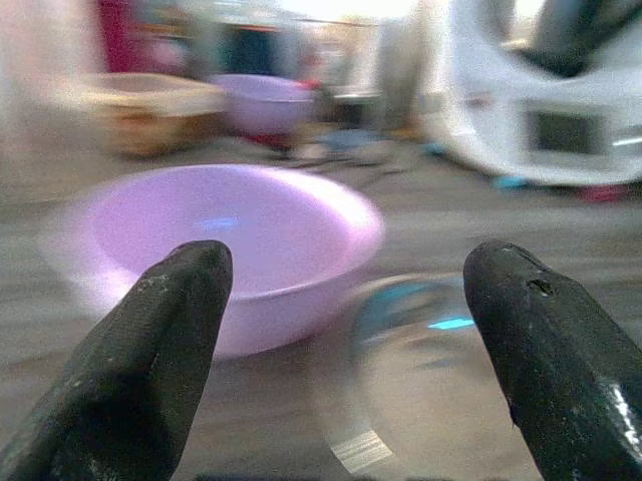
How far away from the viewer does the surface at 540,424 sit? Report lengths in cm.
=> The estimated depth of the surface at 540,424 from the camera is 6.8 cm.
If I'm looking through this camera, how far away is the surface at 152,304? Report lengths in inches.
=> Along the camera's viewing axis, the surface at 152,304 is 2.6 in out.
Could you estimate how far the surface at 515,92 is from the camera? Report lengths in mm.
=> From where the picture was taken, the surface at 515,92 is about 476 mm away.
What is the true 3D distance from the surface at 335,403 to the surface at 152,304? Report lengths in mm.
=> The estimated distance from the surface at 152,304 to the surface at 335,403 is 128 mm.
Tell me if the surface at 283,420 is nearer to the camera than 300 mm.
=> Yes
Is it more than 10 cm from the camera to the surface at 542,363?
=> No
